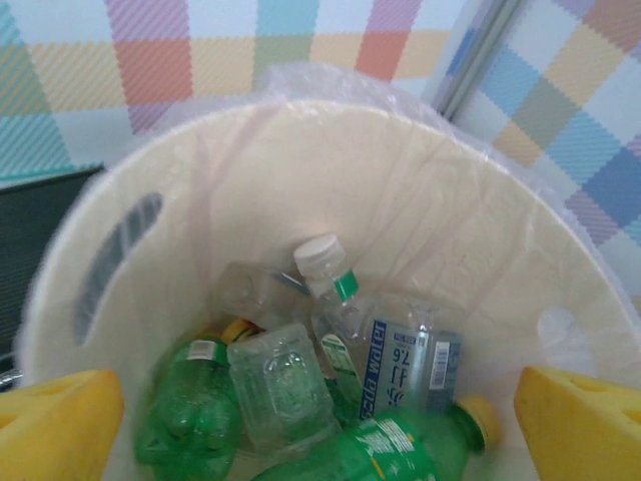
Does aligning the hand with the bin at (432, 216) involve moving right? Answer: yes
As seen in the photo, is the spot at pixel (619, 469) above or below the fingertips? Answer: below
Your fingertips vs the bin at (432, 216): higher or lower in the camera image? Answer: lower
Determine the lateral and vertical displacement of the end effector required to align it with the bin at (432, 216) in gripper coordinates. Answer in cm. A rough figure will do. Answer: right: 9 cm, then down: 4 cm
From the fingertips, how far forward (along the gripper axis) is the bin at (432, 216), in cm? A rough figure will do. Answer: 20 cm
